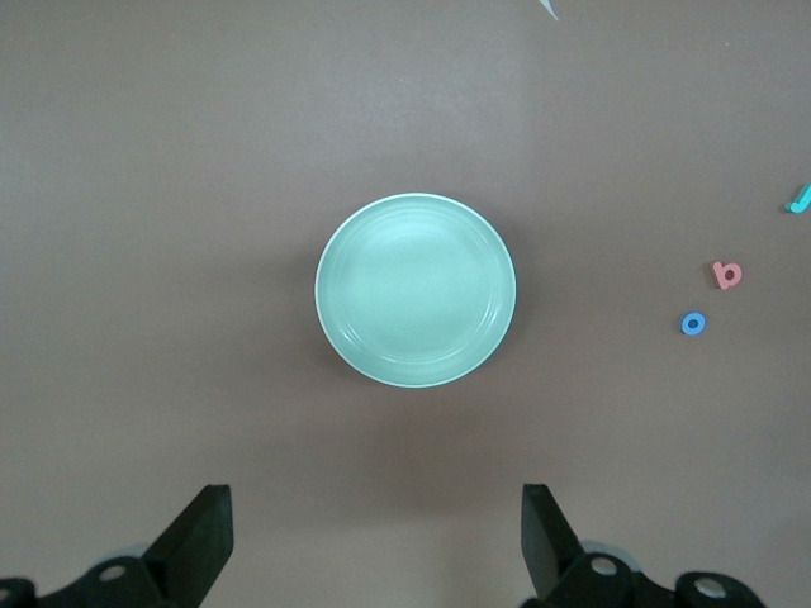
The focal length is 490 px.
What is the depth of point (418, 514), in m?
0.585
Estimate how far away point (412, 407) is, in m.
0.546
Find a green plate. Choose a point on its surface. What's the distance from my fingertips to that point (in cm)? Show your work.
Where the fingertips would meet: pixel (378, 495), depth ≈ 16.4 cm
Green plate: pixel (415, 278), depth ≈ 50.3 cm
Ahead = object depth − fingertip depth = 50.3 − 16.4 = 33.9 cm
Right of the fingertips ≈ 1.6 cm
Down from the fingertips ≈ -9.4 cm
Distance = √(ahead² + right² + down²) = √(33.9² + 1.6² + (-9.4)²) = 35.2 cm
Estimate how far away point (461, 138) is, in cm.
47.0
